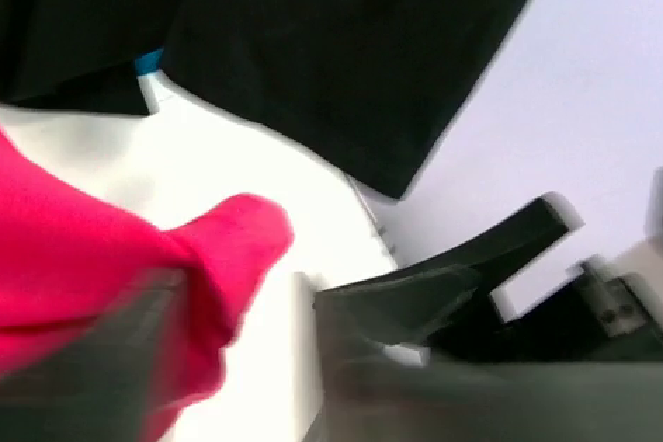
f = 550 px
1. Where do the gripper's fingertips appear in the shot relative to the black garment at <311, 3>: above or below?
The gripper's fingertips appear below the black garment at <311, 3> in the shot.
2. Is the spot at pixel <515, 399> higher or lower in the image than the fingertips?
In the image, the spot at pixel <515, 399> appears lower than the fingertips.
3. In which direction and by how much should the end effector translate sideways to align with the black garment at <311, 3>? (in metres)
Approximately 0.033 metres right.
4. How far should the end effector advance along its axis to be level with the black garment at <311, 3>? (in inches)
About 7.4 inches along the axis.
